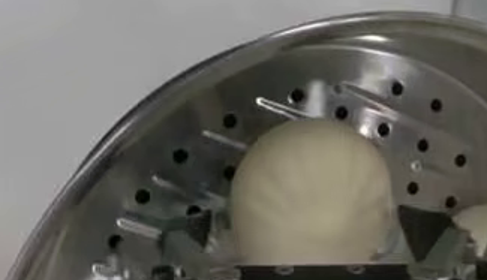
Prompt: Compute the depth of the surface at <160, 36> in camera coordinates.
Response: 14.7 inches

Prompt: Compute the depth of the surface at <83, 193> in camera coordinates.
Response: 6.5 inches

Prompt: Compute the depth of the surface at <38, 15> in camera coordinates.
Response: 14.0 inches

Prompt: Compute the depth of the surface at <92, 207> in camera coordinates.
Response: 8.9 inches

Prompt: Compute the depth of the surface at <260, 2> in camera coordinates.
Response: 15.2 inches

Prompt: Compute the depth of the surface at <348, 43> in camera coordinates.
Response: 9.6 inches

